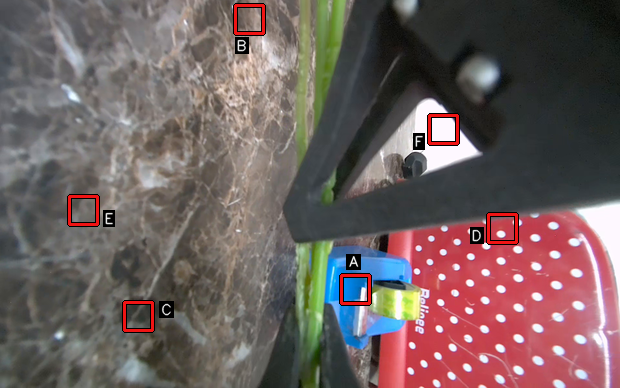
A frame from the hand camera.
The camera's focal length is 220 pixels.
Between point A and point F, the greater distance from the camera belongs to point F.
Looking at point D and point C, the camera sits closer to point C.
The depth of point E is 6.3 cm.
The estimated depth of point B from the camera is 10.8 cm.
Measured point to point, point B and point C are 12.8 cm apart.
